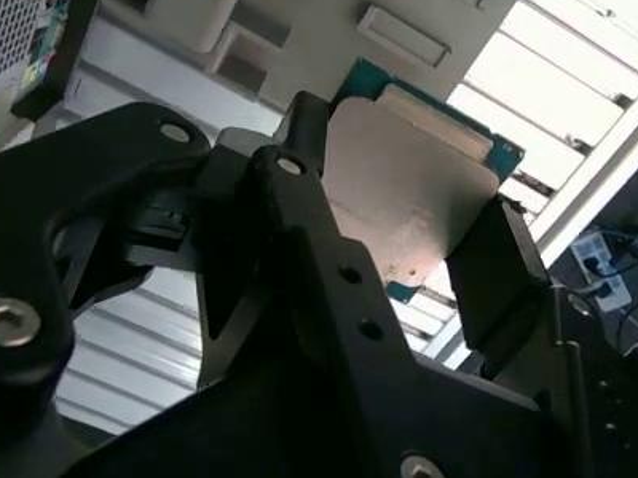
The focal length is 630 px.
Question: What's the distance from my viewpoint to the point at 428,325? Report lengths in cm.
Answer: about 51.3 cm

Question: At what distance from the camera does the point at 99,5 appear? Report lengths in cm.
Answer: about 39.2 cm

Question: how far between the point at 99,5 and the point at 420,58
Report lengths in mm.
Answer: about 201 mm

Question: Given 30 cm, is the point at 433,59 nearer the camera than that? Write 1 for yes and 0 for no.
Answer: 0

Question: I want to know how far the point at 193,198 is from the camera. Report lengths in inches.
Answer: about 4.1 in

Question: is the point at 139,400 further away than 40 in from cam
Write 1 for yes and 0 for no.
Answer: 0

